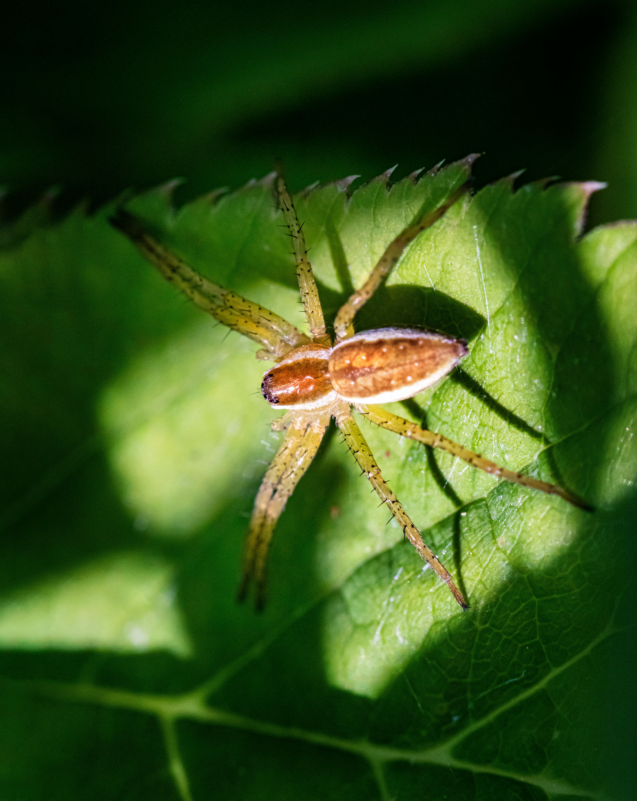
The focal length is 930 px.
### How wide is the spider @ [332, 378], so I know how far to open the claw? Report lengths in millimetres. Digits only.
22

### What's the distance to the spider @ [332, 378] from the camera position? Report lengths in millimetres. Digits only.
50

